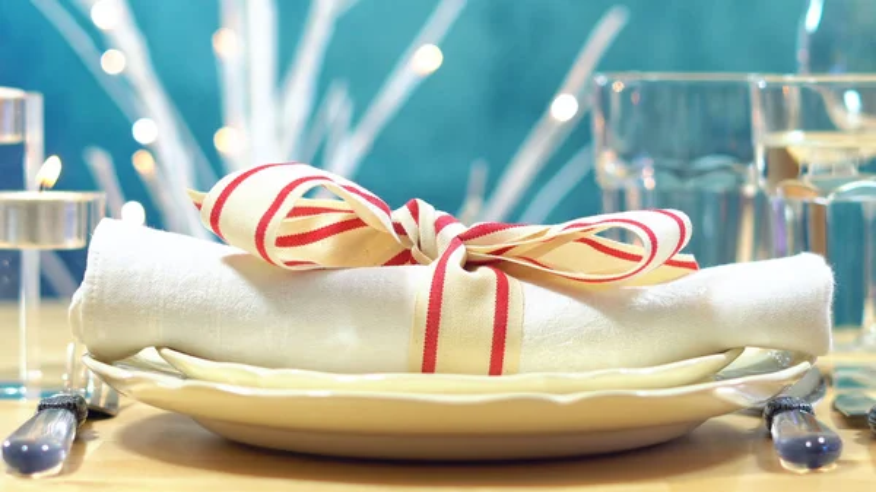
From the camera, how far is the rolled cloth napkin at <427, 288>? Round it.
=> 61 cm
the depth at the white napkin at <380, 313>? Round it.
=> 62 cm
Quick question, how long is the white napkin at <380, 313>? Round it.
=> 25 cm
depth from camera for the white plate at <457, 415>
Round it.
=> 57 cm
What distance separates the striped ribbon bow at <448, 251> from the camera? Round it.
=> 63 cm
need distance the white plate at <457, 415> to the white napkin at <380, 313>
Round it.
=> 6 cm
